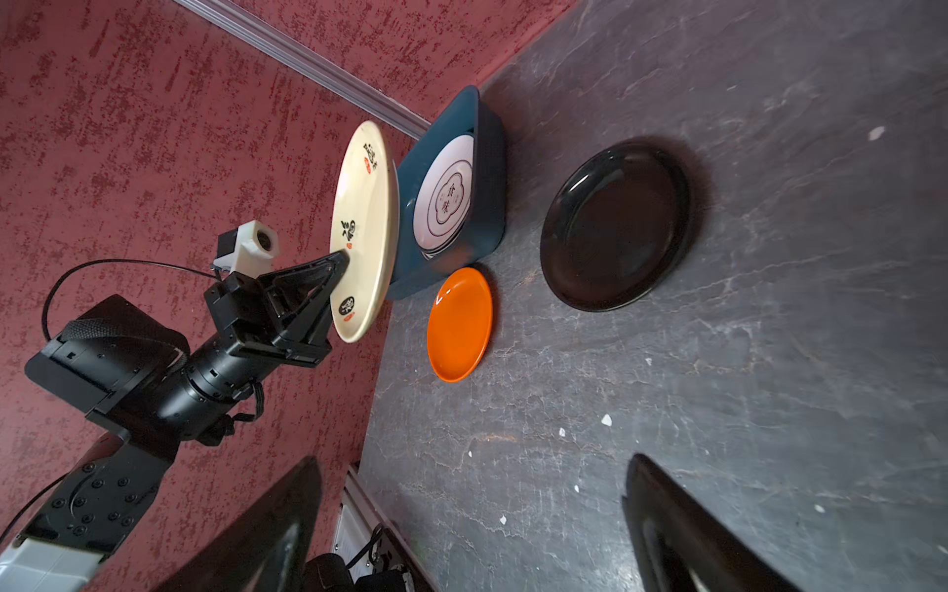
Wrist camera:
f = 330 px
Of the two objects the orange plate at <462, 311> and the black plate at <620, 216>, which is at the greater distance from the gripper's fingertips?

The orange plate

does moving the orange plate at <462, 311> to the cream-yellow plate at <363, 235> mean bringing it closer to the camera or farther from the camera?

Closer

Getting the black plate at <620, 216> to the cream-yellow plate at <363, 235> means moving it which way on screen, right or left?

Left

